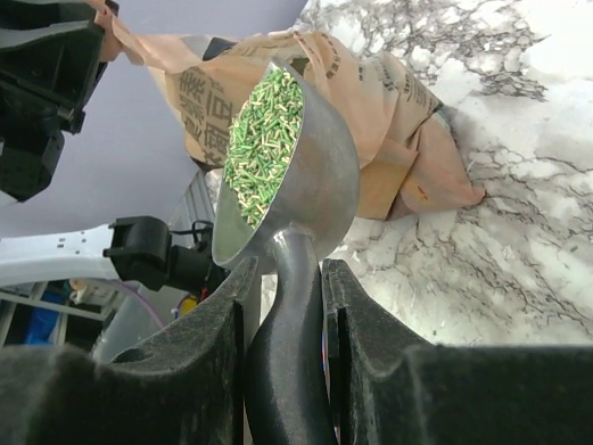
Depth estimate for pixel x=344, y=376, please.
The depth of pixel x=344, y=376 is 0.082 metres.
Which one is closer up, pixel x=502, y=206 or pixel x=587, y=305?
In this photo, of pixel x=502, y=206 and pixel x=587, y=305, the one closer to the camera is pixel x=587, y=305.
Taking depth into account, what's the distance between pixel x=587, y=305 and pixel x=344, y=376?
The segment joining pixel x=587, y=305 and pixel x=344, y=376 has a length of 0.233 metres.
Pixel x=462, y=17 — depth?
Along the camera's viewing axis, pixel x=462, y=17 is 0.417 metres out.
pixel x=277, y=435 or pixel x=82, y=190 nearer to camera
Of pixel x=277, y=435 and pixel x=82, y=190, the shallower in depth is pixel x=277, y=435.
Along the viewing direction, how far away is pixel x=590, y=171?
The range from the camera to pixel x=590, y=171 is 0.273 metres.
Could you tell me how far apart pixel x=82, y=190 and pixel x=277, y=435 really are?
The distance separating pixel x=82, y=190 and pixel x=277, y=435 is roughly 0.877 metres.
